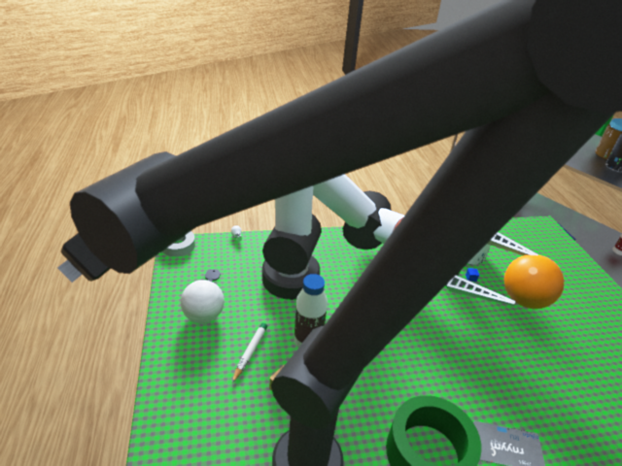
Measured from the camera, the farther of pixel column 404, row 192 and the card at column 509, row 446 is pixel column 404, row 192.
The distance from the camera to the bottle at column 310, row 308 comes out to 64.5 cm.
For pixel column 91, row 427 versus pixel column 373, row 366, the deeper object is pixel column 91, row 427.
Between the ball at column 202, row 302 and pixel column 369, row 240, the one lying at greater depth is pixel column 369, row 240.
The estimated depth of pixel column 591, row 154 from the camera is 145.3 cm.
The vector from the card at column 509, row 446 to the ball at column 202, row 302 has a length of 46.5 cm.
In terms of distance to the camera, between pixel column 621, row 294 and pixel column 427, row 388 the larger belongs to pixel column 621, row 294.
